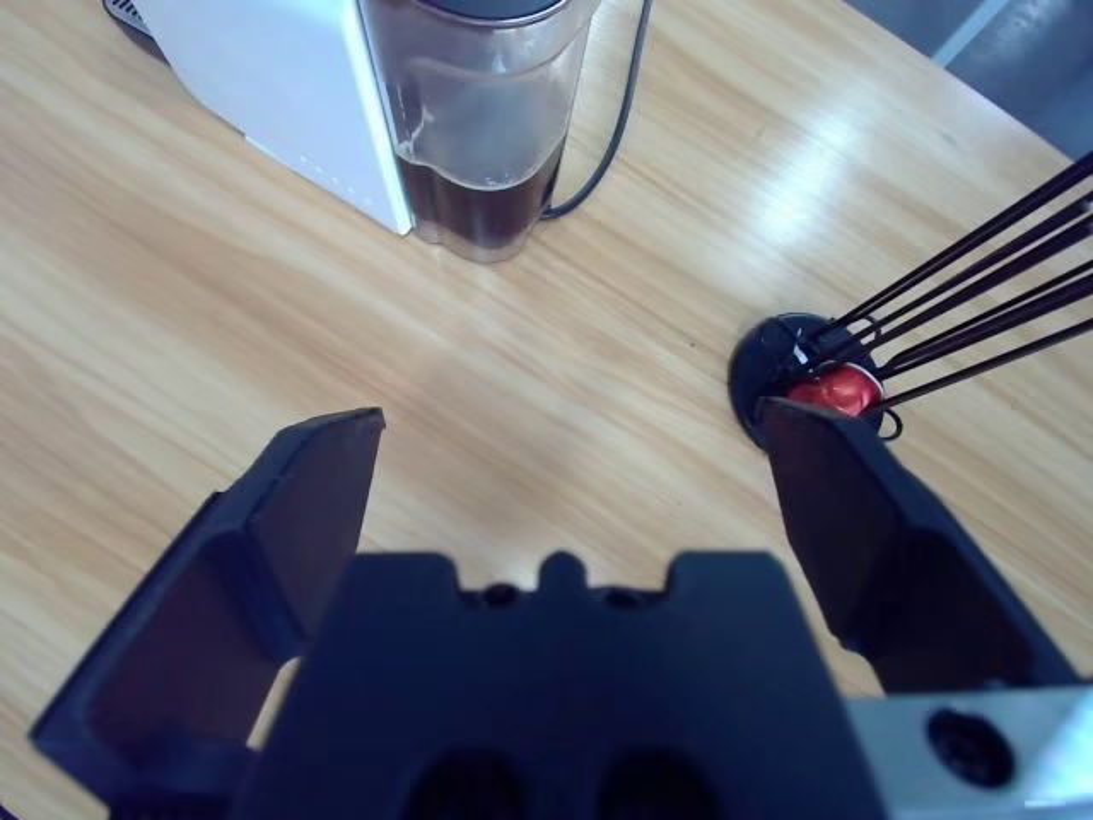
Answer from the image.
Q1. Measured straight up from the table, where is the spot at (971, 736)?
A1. 26.4 cm

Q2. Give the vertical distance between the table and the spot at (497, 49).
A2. 15.7 cm

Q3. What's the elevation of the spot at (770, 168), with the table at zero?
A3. 0.0 cm

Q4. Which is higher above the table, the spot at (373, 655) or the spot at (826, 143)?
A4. the spot at (373, 655)

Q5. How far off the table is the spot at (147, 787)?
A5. 24.8 cm

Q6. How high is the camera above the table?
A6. 31.2 cm

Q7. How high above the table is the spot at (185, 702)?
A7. 23.4 cm

